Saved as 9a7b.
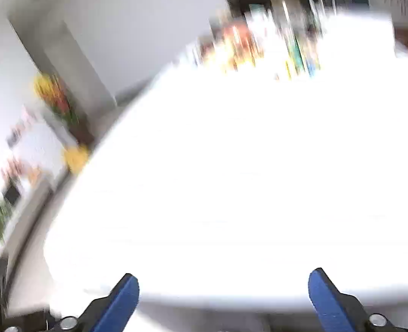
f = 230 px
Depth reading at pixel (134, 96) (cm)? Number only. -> 385.1
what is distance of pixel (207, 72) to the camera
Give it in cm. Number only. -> 58.6
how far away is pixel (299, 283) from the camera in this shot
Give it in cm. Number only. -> 15.4
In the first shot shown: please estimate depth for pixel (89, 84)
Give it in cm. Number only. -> 377.1
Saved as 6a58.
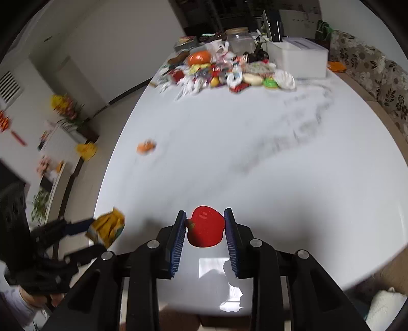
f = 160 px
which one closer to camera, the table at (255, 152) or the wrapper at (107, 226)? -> wrapper
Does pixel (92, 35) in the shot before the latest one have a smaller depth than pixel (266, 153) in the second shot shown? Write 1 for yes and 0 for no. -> 0
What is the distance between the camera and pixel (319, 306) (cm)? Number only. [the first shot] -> 7.8
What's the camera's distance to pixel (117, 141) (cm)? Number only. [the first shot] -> 53.1
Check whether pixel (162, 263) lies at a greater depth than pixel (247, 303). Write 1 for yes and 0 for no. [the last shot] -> 0
